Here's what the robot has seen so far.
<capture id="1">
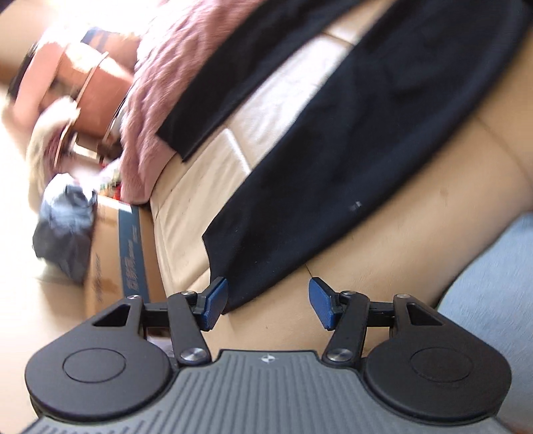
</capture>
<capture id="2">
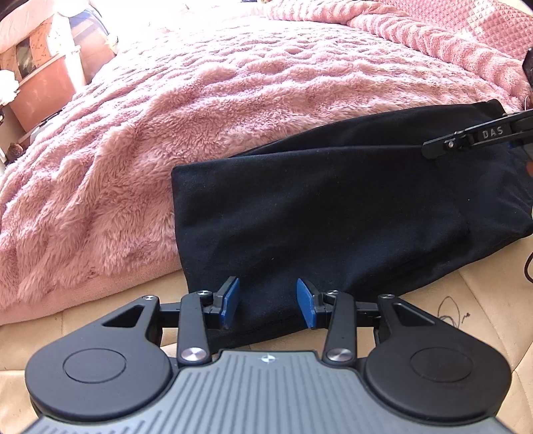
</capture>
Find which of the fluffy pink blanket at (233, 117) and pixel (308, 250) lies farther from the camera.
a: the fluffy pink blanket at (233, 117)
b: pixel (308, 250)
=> a
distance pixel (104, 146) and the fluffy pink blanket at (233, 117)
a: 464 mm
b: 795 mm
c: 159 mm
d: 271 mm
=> c
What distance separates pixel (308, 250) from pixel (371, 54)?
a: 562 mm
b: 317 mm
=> a
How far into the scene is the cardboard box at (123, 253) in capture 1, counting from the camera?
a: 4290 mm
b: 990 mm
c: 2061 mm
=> b
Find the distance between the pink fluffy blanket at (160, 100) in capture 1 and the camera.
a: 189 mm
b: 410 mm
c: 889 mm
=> b
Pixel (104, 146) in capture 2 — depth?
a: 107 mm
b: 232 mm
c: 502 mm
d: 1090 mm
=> b
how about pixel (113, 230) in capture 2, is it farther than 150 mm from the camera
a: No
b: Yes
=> b
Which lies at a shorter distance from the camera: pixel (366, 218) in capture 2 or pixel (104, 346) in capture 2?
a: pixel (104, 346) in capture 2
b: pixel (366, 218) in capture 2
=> a
